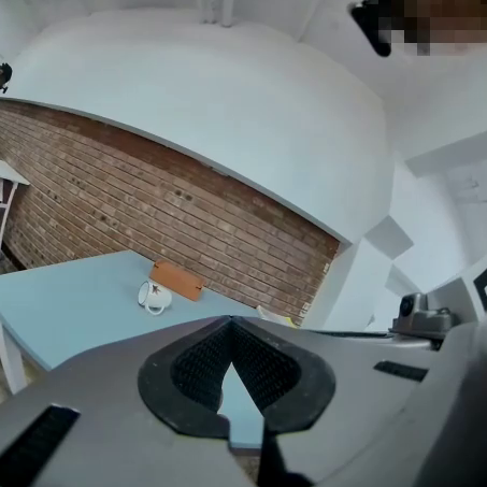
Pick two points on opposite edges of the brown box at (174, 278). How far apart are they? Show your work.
True size ≈ 24.4 cm
Edges: (152, 267), (202, 292)
Apparent size = √((202 - 152)² + (292 - 267)²) = 56 px
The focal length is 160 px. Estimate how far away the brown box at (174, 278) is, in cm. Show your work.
Distance = focal length × true size / apparent size = 160 × 24.4 / 56 = 69.7 cm
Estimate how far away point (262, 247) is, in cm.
97.8
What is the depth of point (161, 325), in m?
0.429
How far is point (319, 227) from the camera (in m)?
0.948
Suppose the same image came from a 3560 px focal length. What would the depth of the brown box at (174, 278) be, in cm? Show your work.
Distance = focal length × true size / apparent size = 3560 × 24.4 / 56 = 1551.1 cm
